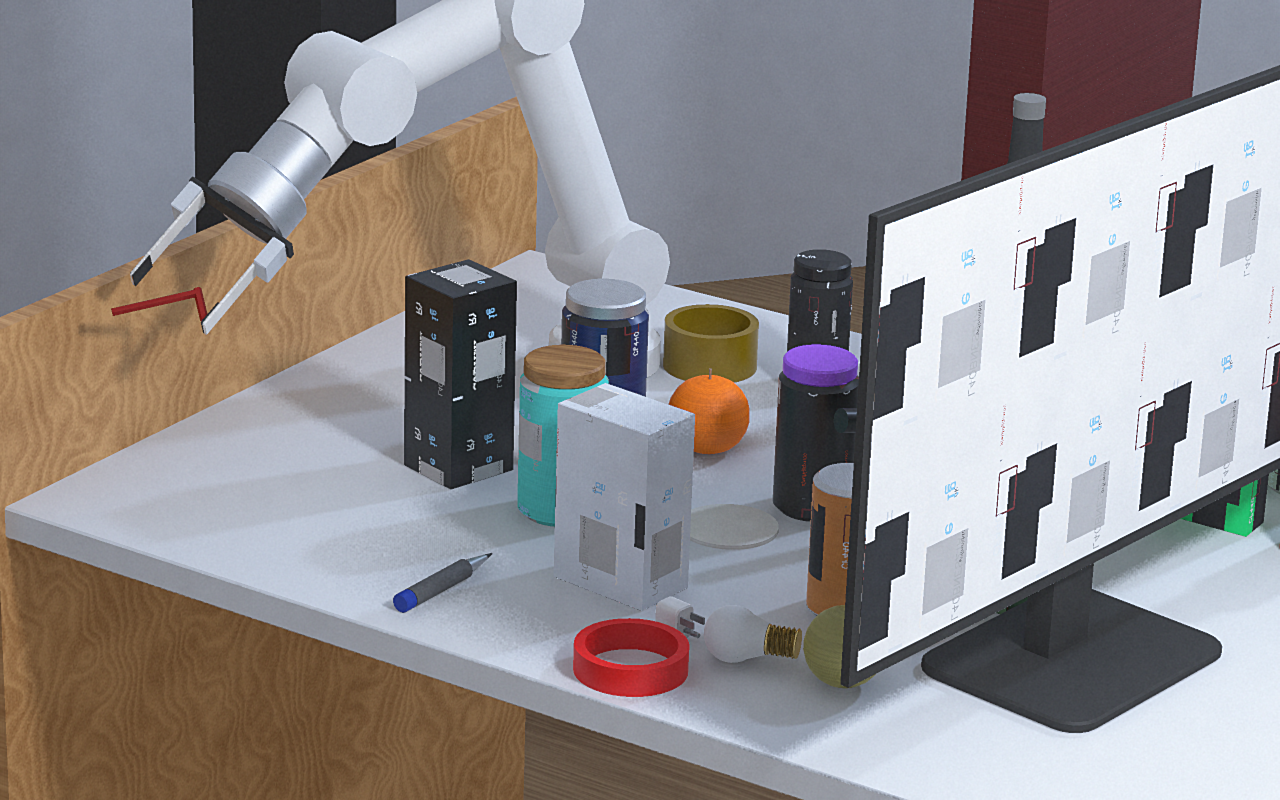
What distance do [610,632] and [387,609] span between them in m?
0.198

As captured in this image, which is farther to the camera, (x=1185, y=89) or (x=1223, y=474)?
(x=1185, y=89)

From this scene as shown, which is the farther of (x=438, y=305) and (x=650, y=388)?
(x=650, y=388)

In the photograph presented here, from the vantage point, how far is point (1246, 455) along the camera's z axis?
3.000 meters

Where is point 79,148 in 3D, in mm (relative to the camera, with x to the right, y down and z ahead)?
(-917, -411, 5742)

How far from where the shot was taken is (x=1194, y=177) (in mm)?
2806

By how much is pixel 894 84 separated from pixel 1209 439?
3.334 metres

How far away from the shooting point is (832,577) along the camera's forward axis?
9.581ft

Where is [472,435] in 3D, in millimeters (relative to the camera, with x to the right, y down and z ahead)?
(-151, 32, 3161)

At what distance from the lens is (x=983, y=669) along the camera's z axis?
2846 millimetres

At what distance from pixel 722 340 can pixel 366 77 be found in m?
0.479

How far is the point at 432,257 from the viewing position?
3592 mm

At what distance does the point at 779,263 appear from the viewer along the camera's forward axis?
20.603 feet

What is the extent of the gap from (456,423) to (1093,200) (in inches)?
27.50

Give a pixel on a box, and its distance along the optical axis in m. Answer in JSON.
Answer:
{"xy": [623, 495], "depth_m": 2.922}

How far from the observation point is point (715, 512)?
312.8 centimetres

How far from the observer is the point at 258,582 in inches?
117.13

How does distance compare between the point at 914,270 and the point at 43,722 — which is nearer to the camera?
the point at 914,270
